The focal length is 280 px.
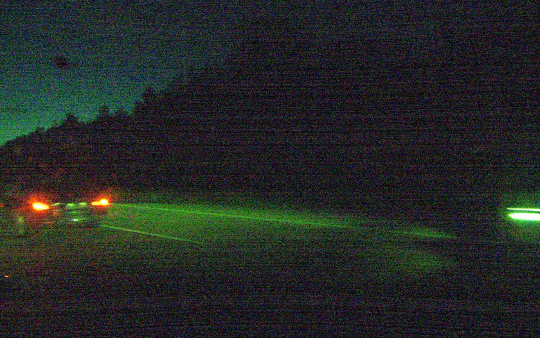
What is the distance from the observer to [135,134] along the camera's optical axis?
40383 mm

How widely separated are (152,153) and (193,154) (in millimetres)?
6496

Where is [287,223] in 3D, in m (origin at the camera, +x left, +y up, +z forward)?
(-0.54, -1.55, 8.98)

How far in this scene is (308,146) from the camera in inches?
810

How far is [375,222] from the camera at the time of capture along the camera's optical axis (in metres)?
9.37

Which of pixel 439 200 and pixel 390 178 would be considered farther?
pixel 390 178

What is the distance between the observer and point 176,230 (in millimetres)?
7780

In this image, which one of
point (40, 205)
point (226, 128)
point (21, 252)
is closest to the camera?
point (21, 252)

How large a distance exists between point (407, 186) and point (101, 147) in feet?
162

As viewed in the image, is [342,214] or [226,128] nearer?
[342,214]

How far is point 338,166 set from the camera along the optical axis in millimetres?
16914

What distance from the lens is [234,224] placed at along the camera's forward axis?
8.89 metres

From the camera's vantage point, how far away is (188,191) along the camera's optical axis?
20895 mm

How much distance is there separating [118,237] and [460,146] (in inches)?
652

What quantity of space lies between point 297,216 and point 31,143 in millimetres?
90821

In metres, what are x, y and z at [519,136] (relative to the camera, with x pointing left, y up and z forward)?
(-12.70, 1.86, 14.10)

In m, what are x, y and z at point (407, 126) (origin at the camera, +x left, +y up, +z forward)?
(-9.17, 3.04, 18.51)

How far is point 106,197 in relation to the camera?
6473 mm

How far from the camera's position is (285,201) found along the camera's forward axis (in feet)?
47.8

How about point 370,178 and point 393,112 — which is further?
point 393,112

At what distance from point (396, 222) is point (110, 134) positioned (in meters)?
53.8

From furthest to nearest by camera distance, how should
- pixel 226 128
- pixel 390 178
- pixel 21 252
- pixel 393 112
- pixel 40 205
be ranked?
pixel 226 128 → pixel 393 112 → pixel 390 178 → pixel 40 205 → pixel 21 252

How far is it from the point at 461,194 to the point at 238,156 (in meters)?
15.6
